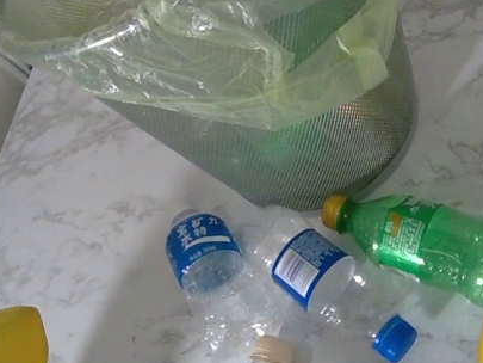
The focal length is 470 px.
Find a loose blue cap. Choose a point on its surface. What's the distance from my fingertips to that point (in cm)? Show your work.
Where the fingertips would meet: at (262, 335), depth ≈ 9.3 cm
Loose blue cap: at (394, 338), depth ≈ 32.9 cm
Forward = object depth - fingertip depth = 32.9 - 9.3 = 23.6 cm
Right of the fingertips ≈ 9.4 cm
Down from the fingertips ≈ 9.3 cm
Total distance = √(forward² + right² + down²) = √(23.6² + 9.4² + 9.3²) = 27.1 cm
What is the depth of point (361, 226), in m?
0.367
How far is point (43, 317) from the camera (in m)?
0.552
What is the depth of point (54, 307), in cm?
55.1
